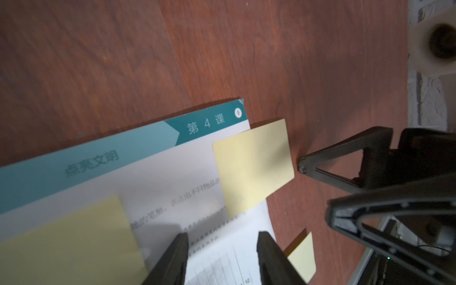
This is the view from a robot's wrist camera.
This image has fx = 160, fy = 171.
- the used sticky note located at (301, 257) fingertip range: 13 cm
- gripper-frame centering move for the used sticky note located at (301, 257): right 8 cm, down 9 cm
